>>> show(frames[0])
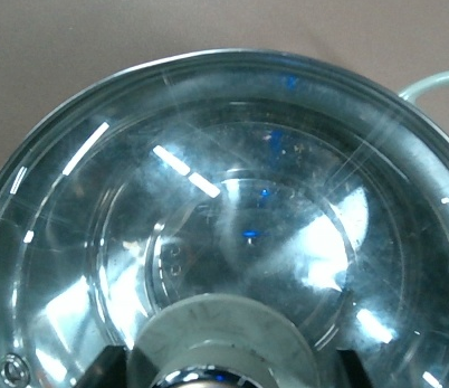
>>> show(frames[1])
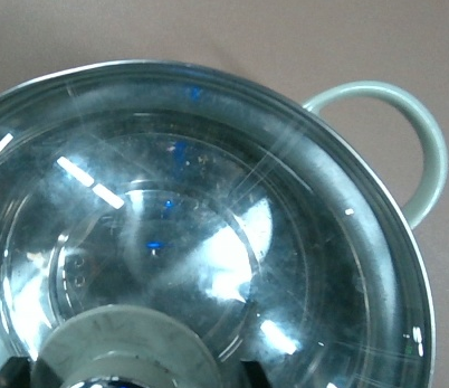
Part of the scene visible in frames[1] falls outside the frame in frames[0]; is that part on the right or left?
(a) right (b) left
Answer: a
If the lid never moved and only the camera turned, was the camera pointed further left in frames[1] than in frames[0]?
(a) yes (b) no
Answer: b
